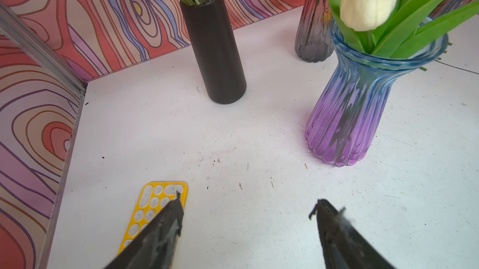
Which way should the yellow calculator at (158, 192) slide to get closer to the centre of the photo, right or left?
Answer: Right.
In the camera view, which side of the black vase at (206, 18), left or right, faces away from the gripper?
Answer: Left.
